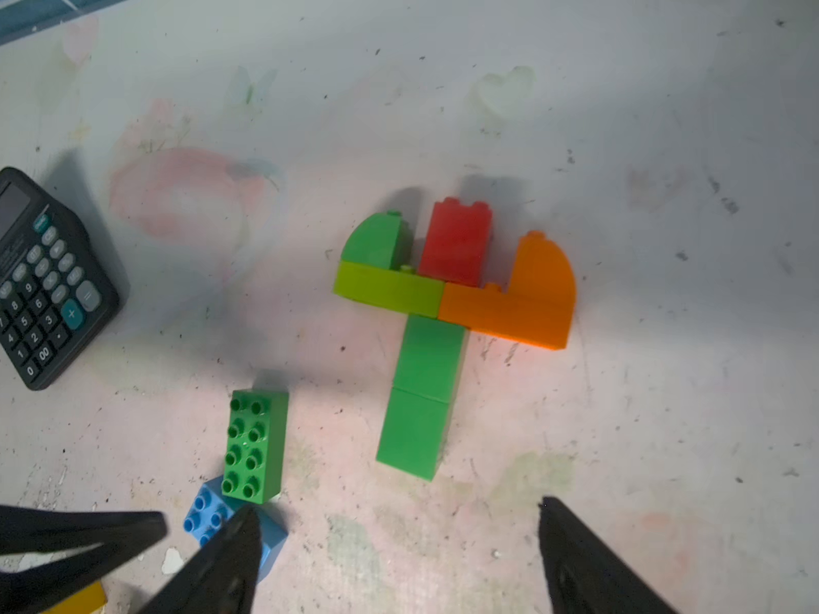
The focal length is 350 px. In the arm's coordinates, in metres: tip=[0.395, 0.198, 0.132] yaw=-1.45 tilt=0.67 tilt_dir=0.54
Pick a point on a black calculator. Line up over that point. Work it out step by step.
Black calculator: pixel (16, 254)
Spot straight below the gripper: (455, 436)
Offset right in the picture ≈ -0.384 m
Offset up in the picture ≈ 0.129 m
Picture right, in the arm's axes = (cos(yaw), sin(yaw)) = (cos(-1.45), sin(-1.45)) = (0.121, -0.993)
Picture up, in the arm's axes = (-sin(yaw), cos(yaw)) = (0.993, 0.121)
Move = offset right * picture right + offset up * picture up = -0.384 * (0.121, -0.993) + 0.129 * (0.993, 0.121) = (0.082, 0.397) m
New position = tip + move = (0.395, 0.198) + (0.082, 0.397) = (0.477, 0.595) m
Distance to move = sqrt(0.082^2 + 0.397^2) = 0.405 m
Lined up already (within 0.02 m)? 0.405 >= 0.02, so no
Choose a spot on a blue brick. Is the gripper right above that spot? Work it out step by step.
Blue brick: pixel (214, 508)
Spot straight below the gripper: (455, 436)
Offset right in the picture ≈ -0.158 m
Offset up in the picture ≈ -0.050 m
Picture right, in the arm's axes = (cos(yaw), sin(yaw)) = (cos(-1.45), sin(-1.45)) = (0.121, -0.993)
Picture up, in the arm's axes = (-sin(yaw), cos(yaw)) = (0.993, 0.121)
Move = offset right * picture right + offset up * picture up = -0.158 * (0.121, -0.993) + (-0.050) * (0.993, 0.121) = (-0.069, 0.151) m
New position = tip + move = (0.395, 0.198) + (-0.069, 0.151) = (0.326, 0.349) m
Distance to move = sqrt((-0.069)^2 + 0.151^2) = 0.166 m
Lined up (within 0.02 m)? 0.166 >= 0.02, so no
